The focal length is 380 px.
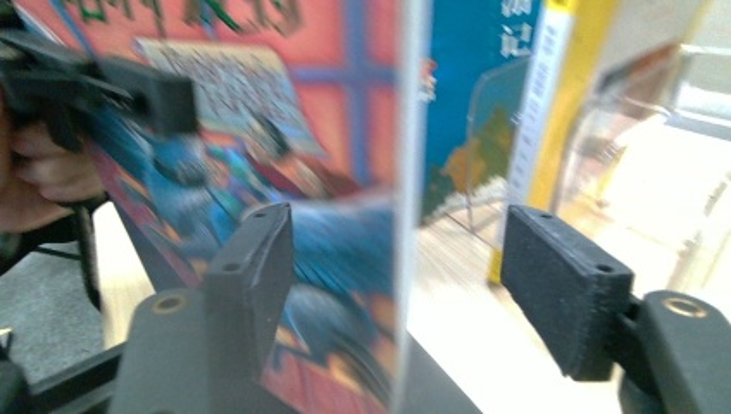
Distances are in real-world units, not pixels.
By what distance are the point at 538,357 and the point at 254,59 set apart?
249mm

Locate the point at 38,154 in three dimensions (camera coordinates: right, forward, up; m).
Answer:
(-0.190, 0.216, 0.030)

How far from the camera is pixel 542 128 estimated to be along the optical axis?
0.654 ft

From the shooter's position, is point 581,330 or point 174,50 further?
point 174,50

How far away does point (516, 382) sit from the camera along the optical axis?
0.240 meters

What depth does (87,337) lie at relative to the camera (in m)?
1.240

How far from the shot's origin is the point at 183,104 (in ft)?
0.457

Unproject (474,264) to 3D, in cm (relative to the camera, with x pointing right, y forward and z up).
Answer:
(9.4, 31.9, -5.0)

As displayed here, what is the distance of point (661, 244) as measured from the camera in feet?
0.994

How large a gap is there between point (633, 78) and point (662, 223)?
0.152 metres

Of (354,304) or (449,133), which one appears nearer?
(354,304)

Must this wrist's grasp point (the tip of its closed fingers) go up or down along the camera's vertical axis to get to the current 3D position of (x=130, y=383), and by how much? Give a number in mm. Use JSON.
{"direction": "down", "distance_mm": 17}

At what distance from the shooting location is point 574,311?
7.3 centimetres

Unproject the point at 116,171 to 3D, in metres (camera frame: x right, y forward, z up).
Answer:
(-0.136, 0.203, 0.019)

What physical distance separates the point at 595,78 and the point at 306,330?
20.3 cm

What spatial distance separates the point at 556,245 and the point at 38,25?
241mm

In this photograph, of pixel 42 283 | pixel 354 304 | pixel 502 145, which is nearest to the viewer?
pixel 354 304

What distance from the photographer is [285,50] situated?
10.6 cm

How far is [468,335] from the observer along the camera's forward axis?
27.1 centimetres

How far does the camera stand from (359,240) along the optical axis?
128 millimetres

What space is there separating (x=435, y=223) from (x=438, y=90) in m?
0.126

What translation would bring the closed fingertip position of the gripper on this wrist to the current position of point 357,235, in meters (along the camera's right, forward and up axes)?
(-0.011, 0.015, -0.003)

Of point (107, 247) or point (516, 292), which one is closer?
point (516, 292)

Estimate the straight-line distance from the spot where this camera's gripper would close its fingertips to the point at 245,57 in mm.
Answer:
70

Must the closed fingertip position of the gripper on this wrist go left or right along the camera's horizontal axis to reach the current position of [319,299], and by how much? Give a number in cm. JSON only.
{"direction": "left", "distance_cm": 2.7}

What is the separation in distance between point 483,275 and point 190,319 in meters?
0.280

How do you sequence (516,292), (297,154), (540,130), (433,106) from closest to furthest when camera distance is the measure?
(516,292), (297,154), (540,130), (433,106)
